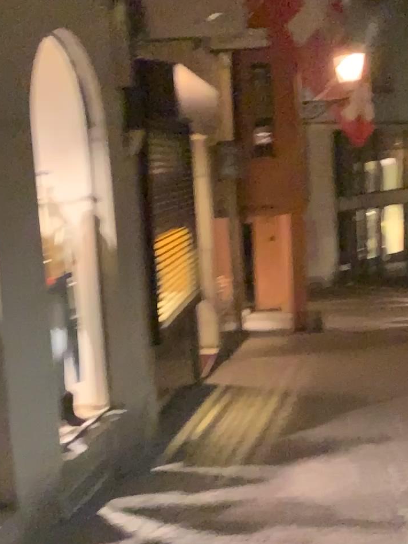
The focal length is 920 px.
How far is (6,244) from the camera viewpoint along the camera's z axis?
478cm

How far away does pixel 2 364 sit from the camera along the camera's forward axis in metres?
4.78

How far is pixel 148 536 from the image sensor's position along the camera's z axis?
16.2 ft

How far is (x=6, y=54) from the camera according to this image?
4.85m

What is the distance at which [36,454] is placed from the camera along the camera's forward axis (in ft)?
16.3
